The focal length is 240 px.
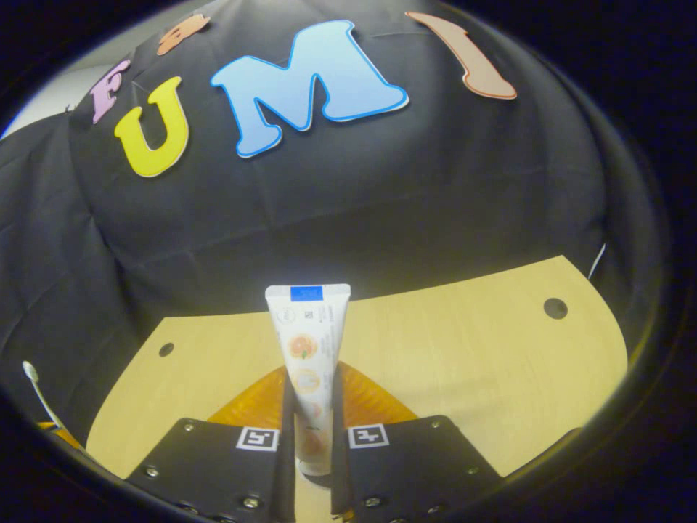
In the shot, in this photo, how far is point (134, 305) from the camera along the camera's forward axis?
2.121 feet

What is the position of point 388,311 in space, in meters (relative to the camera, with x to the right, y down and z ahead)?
(0.074, 0.100, 0.423)

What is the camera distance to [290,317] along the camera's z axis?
0.325 ft

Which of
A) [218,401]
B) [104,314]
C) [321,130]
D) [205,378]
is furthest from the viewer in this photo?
[104,314]

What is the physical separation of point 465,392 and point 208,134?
28.27 inches

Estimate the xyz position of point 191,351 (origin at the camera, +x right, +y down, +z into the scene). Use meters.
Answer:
(-0.313, 0.203, 0.374)

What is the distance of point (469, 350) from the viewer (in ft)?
0.995

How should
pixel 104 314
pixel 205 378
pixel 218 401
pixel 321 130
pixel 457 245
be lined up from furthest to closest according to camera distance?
pixel 104 314 > pixel 457 245 > pixel 321 130 > pixel 205 378 > pixel 218 401

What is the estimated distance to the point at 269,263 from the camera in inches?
20.72

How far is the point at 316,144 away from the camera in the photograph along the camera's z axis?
39.1cm

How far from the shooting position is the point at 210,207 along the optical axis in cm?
48.8

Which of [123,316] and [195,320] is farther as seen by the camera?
[123,316]

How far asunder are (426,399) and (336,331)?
0.794ft

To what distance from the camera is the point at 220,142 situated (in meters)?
0.413

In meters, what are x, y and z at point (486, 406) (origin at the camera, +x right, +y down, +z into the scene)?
(0.190, 0.195, 0.211)

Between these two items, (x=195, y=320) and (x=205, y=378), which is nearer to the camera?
(x=205, y=378)

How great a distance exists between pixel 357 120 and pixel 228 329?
527 mm

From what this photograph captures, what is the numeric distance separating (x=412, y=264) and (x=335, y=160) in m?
0.268

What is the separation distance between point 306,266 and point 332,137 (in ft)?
1.000

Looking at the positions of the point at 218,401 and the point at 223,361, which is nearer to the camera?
the point at 218,401

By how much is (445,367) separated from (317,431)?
0.245m

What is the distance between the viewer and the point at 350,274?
1.658 ft

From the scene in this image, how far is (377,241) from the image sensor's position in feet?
1.523
